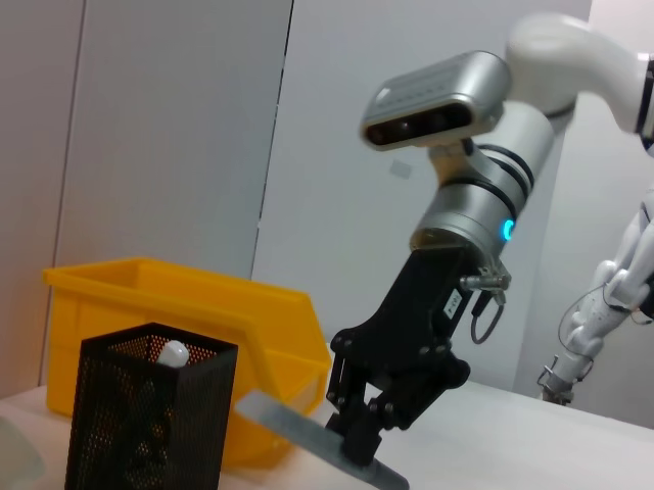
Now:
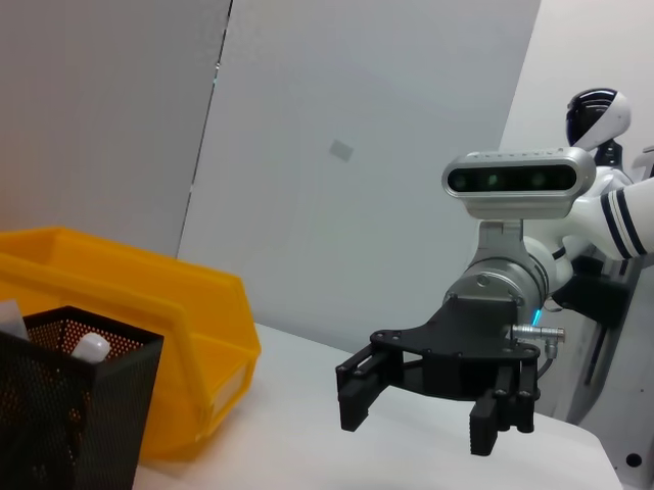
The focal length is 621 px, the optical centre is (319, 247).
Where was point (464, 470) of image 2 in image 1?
[544, 476]
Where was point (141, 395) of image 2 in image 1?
[220, 401]
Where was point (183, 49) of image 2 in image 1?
[246, 87]
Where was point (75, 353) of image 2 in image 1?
[159, 360]
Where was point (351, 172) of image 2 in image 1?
[412, 189]
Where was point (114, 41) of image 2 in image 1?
[183, 84]
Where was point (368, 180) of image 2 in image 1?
[430, 196]
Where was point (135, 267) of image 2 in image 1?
[211, 290]
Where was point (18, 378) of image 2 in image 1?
[111, 385]
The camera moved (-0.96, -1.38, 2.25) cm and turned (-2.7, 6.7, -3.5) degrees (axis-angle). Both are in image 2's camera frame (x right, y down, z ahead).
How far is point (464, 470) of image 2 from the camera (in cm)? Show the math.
Same point in image 1: (544, 476)
Lens distortion: small
Corrected for the turn = (544, 476) rotated by (2.7, -6.7, 3.5) degrees = (449, 447)
Disparity in y = 447 - 470 = -23 px
Pixels from centre = 447 - 247 = 200 px
Depth = (focal length · move down - pixels from centre · move ahead) / disparity = (621 · (-1.38) - 200 · 2.25) / (-23) = (-856.98 - 450) / (-23) = -1306.98 / (-23) = 56.8 cm
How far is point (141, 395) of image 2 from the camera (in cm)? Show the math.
Same point in image 1: (220, 401)
Lens distortion: small
Corrected for the turn = (220, 401) rotated by (2.7, -6.7, 3.5) degrees = (137, 365)
Disparity in y = 365 - 395 = -30 px
Pixels from centre = 365 - 247 = 118 px
Depth = (focal length · move down - pixels from centre · move ahead) / disparity = (621 · (-1.38) - 118 · 2.25) / (-30) = (-856.98 - 265.5) / (-30) = -1122.48 / (-30) = 37.4 cm
